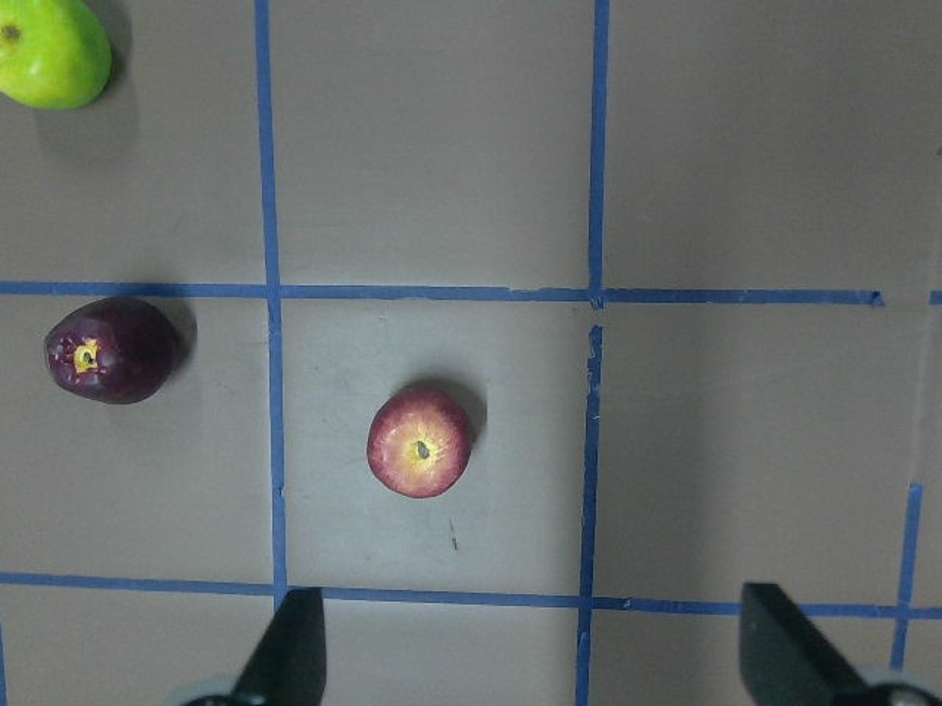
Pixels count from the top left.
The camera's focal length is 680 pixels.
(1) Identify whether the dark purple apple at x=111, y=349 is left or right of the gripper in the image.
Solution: left
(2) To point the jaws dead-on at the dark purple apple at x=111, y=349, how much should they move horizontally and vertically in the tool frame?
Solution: 25.2 cm to the left; 2.9 cm up
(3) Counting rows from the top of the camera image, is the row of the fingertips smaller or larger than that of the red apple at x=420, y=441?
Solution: larger
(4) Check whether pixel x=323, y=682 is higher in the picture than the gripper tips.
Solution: no
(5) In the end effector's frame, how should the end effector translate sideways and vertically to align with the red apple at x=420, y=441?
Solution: 5.2 cm to the left; 3.5 cm down
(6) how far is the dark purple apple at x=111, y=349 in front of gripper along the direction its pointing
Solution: ~28.7 cm
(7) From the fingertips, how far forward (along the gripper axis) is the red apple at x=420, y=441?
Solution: ~29.9 cm
